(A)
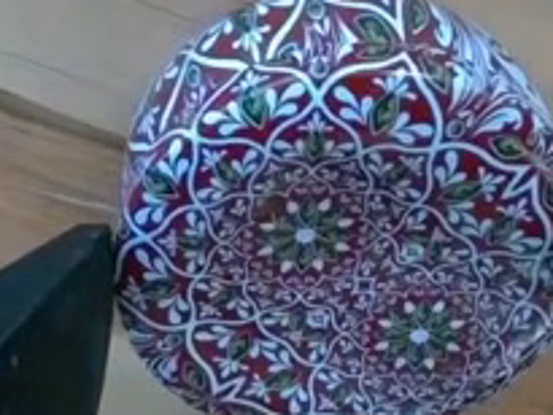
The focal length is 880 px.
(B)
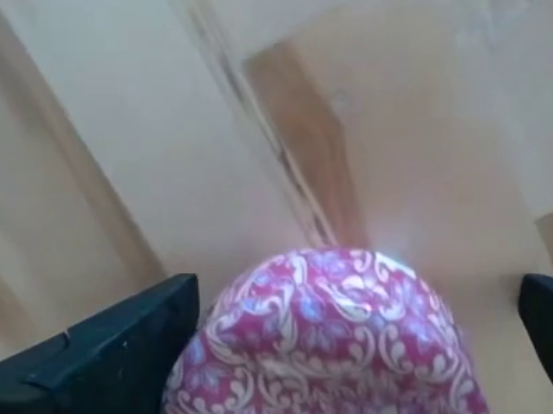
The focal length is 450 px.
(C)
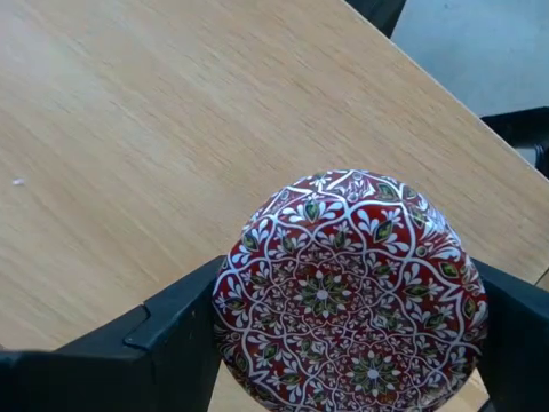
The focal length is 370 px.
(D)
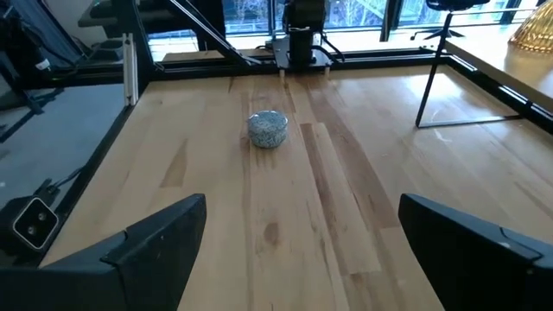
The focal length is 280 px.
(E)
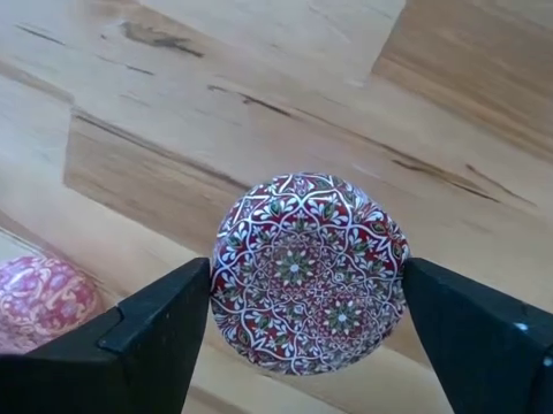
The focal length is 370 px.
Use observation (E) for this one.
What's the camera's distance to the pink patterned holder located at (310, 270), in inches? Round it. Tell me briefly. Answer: The camera is 4 inches from the pink patterned holder located at (310, 270).
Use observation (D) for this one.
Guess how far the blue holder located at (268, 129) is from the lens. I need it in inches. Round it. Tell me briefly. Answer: Somewhere near 17 inches.
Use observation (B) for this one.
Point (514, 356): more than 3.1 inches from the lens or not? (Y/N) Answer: Y
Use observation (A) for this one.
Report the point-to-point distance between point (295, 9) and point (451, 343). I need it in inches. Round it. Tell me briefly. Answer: roughly 2 inches
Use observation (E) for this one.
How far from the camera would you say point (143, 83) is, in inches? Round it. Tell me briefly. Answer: Somewhere near 5 inches.
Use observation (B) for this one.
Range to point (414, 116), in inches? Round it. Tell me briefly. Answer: Around 4 inches.
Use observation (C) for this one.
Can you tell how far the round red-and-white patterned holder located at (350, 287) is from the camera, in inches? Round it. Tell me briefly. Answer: Depth: 3 inches.
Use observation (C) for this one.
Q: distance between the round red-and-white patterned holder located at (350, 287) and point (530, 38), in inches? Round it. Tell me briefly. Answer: Approximately 46 inches.
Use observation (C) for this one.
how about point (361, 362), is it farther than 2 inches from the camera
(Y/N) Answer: Y
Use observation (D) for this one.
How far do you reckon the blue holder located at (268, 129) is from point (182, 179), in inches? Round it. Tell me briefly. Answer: About 6 inches.
